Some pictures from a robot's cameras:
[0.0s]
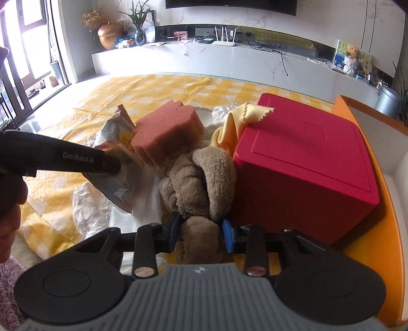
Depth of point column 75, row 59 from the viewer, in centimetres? 166
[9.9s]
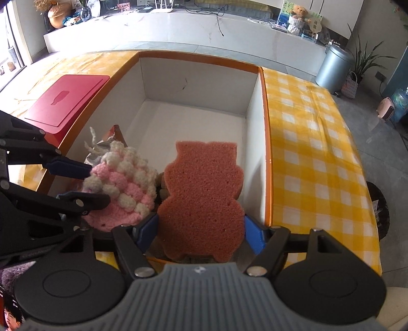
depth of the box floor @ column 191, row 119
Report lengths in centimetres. 35
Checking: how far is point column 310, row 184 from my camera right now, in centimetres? 31
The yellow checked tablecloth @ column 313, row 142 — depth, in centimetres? 37
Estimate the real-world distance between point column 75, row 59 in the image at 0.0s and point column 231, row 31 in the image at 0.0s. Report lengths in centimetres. 185
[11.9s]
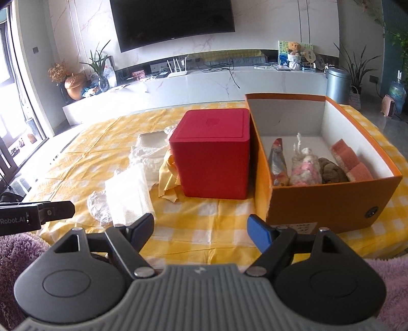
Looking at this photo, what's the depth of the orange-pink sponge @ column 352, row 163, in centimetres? 23
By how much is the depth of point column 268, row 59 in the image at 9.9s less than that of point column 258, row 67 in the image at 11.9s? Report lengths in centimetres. 21
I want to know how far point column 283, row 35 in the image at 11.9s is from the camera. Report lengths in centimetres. 142
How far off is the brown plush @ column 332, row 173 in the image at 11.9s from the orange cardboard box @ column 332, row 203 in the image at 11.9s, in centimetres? 10
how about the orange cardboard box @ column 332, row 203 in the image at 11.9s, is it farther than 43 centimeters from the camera no
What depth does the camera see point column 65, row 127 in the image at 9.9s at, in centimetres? 19
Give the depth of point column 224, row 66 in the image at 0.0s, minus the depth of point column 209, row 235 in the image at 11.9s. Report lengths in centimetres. 119
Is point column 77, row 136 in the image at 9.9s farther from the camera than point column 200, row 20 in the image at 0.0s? no
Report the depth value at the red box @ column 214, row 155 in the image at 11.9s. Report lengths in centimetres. 28
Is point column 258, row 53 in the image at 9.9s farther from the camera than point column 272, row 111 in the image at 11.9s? yes
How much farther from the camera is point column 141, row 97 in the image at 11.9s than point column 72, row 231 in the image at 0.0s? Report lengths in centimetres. 159
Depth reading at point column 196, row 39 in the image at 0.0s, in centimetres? 153
